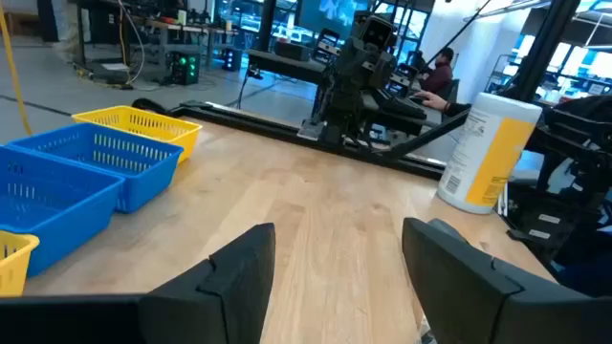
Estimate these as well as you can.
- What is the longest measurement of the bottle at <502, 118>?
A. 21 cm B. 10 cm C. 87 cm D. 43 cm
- A
